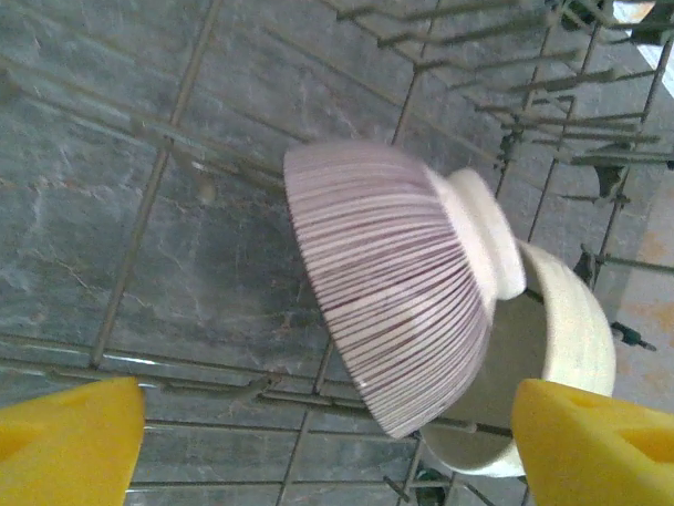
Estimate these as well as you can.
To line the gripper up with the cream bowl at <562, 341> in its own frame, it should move 9.5 centimeters right and 4.2 centimeters down.
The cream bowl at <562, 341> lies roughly 12.5 centimeters from the fingertips.
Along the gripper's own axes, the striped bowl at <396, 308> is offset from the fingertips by 1.8 centimeters right, 0.4 centimeters up and 2.8 centimeters forward.
